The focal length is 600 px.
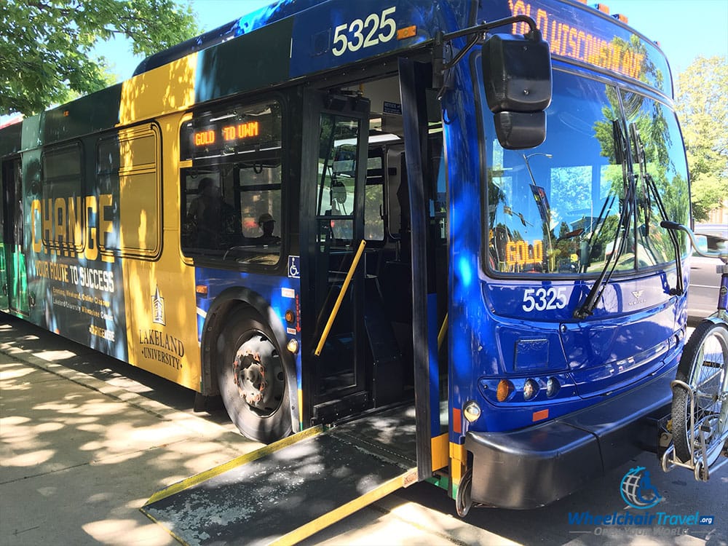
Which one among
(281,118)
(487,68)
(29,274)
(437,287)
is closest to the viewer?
(487,68)

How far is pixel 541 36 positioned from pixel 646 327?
1.97 metres

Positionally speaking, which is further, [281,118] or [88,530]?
[281,118]

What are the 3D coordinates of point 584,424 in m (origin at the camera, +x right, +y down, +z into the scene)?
(1.17, 0.80, 3.17)

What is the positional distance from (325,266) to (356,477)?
1407 millimetres

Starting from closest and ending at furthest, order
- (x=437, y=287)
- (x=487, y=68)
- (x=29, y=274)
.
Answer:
1. (x=487, y=68)
2. (x=437, y=287)
3. (x=29, y=274)

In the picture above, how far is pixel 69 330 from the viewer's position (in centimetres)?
712

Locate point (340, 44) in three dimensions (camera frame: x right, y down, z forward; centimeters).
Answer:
(-14, -138, 359)

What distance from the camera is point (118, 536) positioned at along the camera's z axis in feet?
11.1

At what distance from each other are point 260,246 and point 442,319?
152cm

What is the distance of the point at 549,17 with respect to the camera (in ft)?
10.9

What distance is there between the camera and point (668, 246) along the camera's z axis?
4031 millimetres

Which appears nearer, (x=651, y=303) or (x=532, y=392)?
(x=532, y=392)

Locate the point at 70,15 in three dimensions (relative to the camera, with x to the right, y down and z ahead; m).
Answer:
(-4.20, -3.69, 8.53)

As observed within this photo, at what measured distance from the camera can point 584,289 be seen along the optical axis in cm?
338

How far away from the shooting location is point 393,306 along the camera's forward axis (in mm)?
5230

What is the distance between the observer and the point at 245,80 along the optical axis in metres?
4.30

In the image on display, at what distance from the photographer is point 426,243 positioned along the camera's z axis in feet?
10.5

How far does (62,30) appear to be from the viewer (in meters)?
8.56

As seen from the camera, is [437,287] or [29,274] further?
[29,274]

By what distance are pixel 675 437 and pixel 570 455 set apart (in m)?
0.63

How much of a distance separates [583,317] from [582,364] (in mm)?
275

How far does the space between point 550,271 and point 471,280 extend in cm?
51
